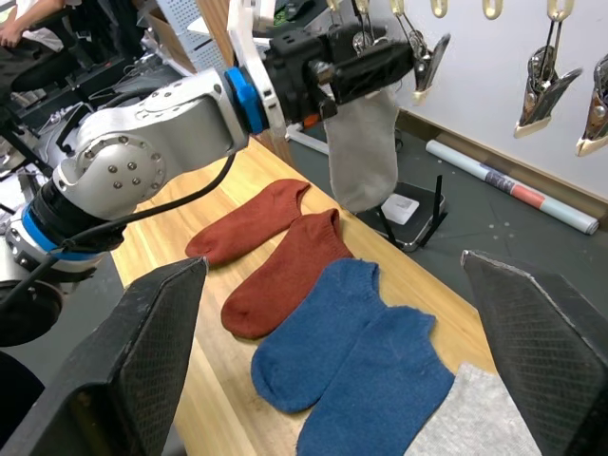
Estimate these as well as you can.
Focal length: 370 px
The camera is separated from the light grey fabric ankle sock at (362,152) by 15 in.
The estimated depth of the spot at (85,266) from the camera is 11 in.
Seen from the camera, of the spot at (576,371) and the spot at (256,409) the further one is the spot at (256,409).
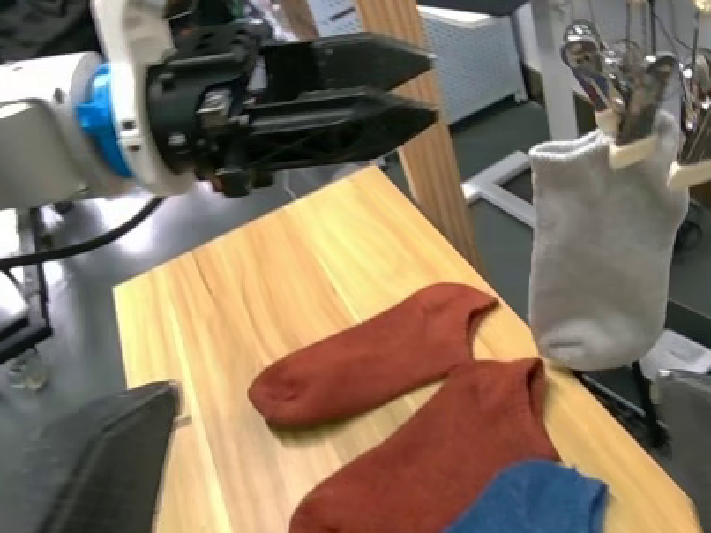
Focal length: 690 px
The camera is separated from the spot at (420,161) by 25 in.
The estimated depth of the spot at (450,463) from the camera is 16 in.
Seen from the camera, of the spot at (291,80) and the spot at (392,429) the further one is the spot at (392,429).
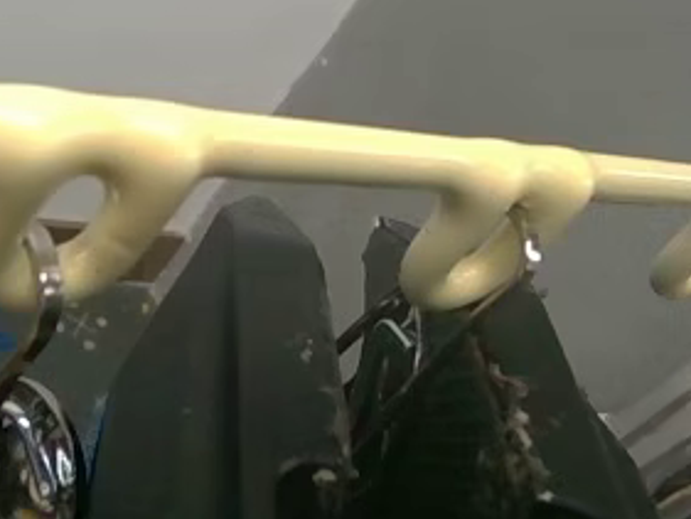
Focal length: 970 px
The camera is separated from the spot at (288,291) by 3 in.
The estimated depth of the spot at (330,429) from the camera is 3 in.
